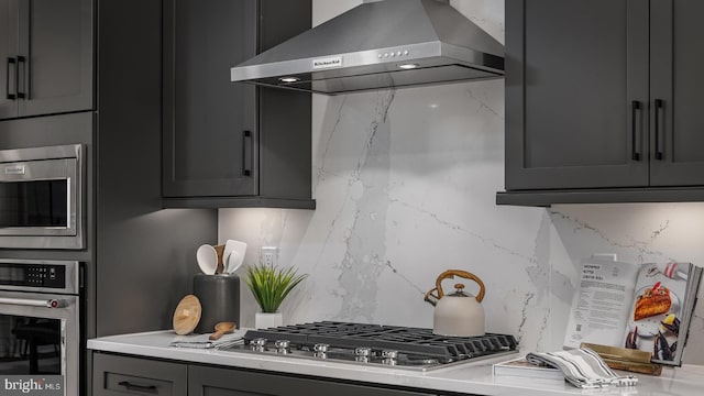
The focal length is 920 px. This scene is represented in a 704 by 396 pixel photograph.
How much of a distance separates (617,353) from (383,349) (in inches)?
27.2

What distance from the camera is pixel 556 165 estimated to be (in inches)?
104

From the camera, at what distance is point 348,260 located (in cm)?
350

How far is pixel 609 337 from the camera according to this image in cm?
268

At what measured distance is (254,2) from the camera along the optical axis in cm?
339

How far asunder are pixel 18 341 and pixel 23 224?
1.48ft

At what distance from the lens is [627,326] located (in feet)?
8.76

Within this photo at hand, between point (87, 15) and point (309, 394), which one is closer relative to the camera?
point (309, 394)

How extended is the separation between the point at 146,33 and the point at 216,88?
38cm

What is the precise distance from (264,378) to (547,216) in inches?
41.3

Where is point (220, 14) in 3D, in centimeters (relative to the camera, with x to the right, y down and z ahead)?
(-50, -70, 349)

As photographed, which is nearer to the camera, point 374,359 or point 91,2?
point 374,359

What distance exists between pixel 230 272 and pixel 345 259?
1.56 feet

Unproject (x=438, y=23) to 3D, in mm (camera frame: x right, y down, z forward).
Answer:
(270, -546, 2875)

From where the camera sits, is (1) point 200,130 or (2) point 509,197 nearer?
(2) point 509,197

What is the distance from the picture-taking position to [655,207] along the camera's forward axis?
109 inches

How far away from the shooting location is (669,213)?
275 cm

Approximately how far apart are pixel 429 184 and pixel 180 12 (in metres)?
1.22

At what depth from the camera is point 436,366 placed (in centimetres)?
259

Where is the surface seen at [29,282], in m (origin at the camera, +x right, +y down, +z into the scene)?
(-1.24, 0.32, 3.53)

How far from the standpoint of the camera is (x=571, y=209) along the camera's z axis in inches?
116
